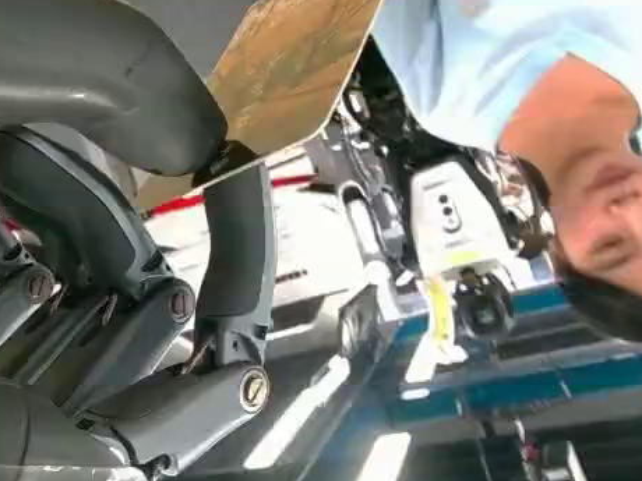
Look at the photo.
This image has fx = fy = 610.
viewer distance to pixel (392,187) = 214cm
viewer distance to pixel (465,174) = 201cm
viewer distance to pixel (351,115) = 218cm
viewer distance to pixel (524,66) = 81cm
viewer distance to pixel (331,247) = 819cm
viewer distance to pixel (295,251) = 831cm
